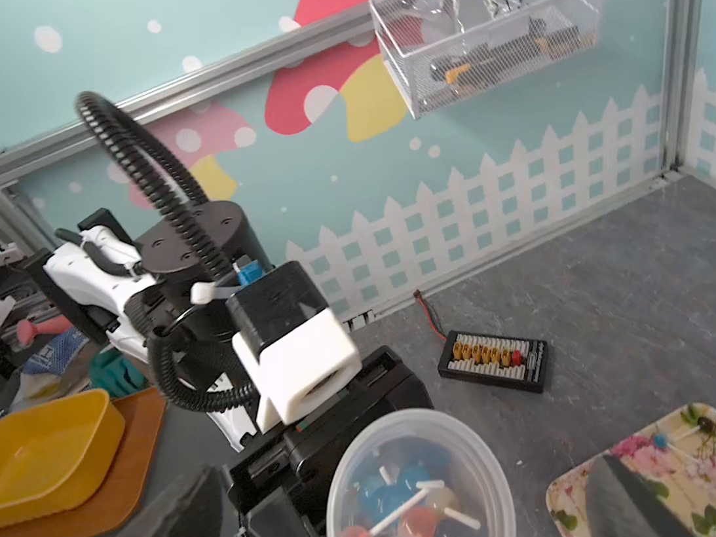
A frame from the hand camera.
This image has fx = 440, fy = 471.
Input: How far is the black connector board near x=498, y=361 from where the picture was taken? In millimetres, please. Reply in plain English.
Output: The black connector board near x=498, y=361 lies at roughly 608 mm from the camera.
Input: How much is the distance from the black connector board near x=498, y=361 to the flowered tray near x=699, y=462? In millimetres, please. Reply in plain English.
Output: The black connector board near x=498, y=361 and the flowered tray near x=699, y=462 sit about 239 mm from each other.
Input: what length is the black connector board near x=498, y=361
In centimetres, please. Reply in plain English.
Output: In real life, the black connector board near x=498, y=361 is about 14.3 cm long.
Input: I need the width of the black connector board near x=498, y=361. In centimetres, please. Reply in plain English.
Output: Width-wise, the black connector board near x=498, y=361 comes in at 6.8 cm.
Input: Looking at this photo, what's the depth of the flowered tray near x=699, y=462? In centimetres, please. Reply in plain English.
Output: The z-distance from the camera to the flowered tray near x=699, y=462 is 46.1 cm.
